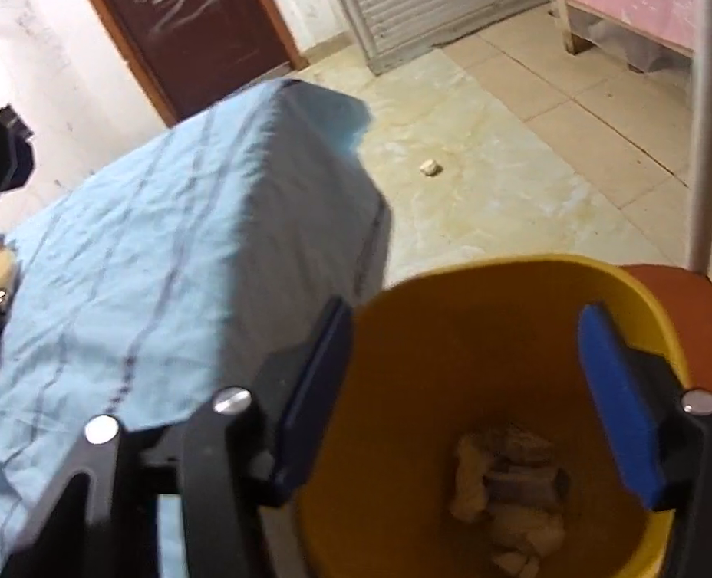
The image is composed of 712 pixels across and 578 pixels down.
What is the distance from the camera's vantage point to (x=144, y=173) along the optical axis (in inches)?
13.32

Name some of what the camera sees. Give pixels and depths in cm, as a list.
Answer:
- trash (512, 497): 35.1 cm
- yellow bin (634, 313): 23.6 cm
- white chair (707, 53): 25.7 cm
- small white scrap (431, 169): 140.3 cm

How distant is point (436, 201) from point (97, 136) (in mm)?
2022

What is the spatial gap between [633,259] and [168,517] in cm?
102.6

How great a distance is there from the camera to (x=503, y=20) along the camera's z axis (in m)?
1.828

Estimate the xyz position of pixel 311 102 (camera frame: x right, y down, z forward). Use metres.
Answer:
(-0.041, -0.149, 0.365)

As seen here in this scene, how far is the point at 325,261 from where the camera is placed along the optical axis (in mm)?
317

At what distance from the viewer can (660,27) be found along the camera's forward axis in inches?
35.38

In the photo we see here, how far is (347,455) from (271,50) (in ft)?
8.418

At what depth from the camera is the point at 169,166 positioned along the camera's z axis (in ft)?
1.051

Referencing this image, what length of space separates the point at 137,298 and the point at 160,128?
2720mm

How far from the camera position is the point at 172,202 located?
0.281 m

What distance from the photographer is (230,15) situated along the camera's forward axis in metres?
2.204

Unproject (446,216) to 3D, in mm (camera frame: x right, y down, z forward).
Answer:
(244, -197, 1257)

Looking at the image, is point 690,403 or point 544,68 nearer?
point 690,403

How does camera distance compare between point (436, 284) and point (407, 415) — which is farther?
point (407, 415)

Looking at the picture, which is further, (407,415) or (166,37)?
(166,37)

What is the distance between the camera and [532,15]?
1763 millimetres
